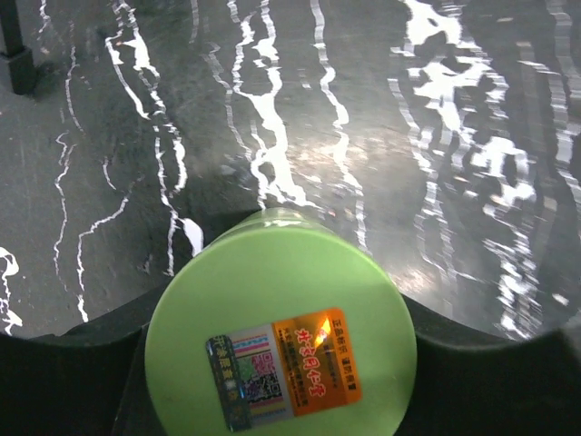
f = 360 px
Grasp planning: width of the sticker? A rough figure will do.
About 1 in.

